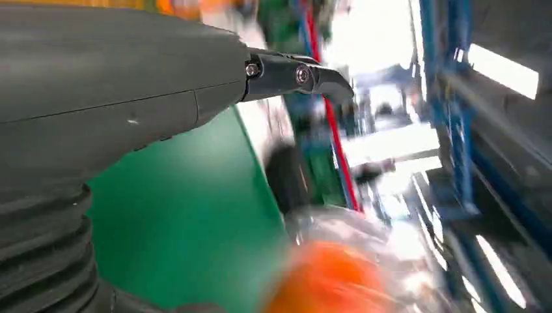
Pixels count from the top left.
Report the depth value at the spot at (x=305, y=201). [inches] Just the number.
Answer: 39.8
